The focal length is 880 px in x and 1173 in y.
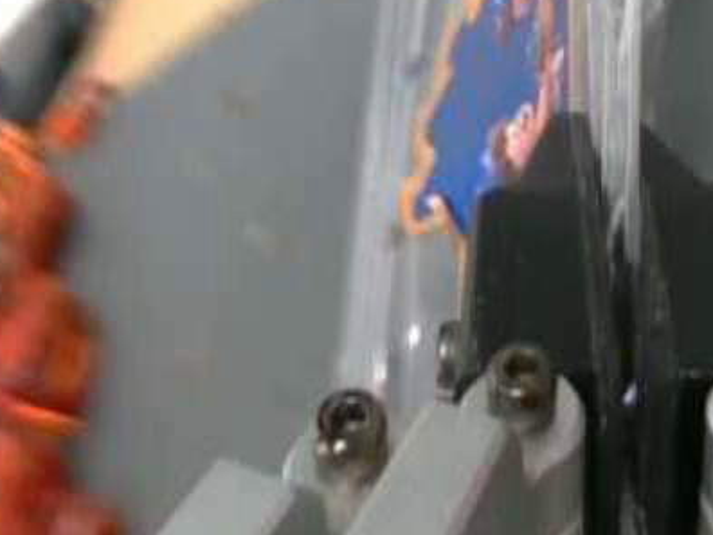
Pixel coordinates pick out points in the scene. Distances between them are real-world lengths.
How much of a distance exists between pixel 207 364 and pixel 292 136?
79mm

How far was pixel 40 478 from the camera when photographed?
36.6 centimetres

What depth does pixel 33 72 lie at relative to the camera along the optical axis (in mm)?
643

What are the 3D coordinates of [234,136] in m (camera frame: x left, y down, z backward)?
(0.054, -0.046, -0.417)

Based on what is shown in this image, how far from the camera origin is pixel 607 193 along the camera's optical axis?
0.380ft

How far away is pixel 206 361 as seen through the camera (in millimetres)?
351

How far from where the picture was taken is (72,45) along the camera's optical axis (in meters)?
0.65

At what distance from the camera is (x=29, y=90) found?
63.9 centimetres

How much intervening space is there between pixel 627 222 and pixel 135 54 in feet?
1.65

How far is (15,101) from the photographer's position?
64.0 centimetres

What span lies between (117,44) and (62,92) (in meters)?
0.06

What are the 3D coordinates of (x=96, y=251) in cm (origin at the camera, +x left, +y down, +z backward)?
(12.7, -0.8, -46.9)

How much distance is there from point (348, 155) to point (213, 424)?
0.09 m

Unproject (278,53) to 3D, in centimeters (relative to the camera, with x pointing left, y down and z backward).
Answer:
(3.6, -7.6, -42.3)

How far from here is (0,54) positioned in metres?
0.73

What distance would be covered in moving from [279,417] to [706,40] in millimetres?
164

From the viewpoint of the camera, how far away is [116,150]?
51.8 cm

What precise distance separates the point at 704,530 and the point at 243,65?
0.38 meters
